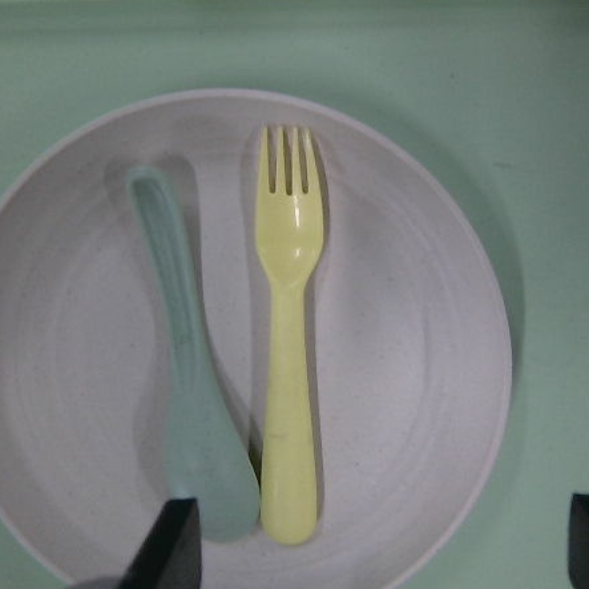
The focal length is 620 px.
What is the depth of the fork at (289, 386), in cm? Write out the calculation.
Physical size ≈ 15.8 cm
Edge pixels: (289, 137), (289, 544)
Size in the image = 544 − 137 = 407 px
Depth = focal length × physical size ÷ size in the image = 620 × 15.8 ÷ 407 = 24.1 cm
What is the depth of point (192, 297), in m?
0.23
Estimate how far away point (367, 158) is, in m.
0.22
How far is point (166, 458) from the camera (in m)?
0.24
